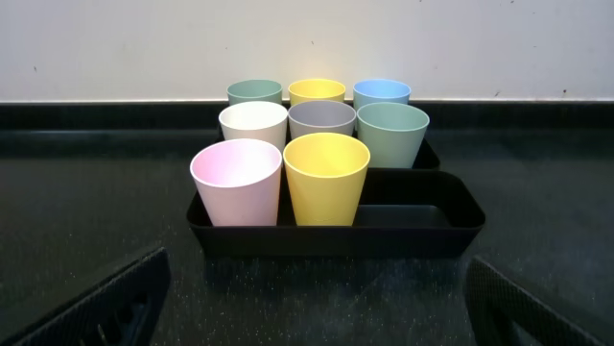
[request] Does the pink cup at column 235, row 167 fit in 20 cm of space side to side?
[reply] yep
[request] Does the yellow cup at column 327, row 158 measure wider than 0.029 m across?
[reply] yep
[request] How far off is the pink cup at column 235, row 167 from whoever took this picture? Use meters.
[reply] around 0.286 m
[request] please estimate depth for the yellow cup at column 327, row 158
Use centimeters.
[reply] around 29.5 cm
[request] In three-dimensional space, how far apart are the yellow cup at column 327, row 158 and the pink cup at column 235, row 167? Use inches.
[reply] around 3.4 in
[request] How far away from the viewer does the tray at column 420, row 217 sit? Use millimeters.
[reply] around 326 mm
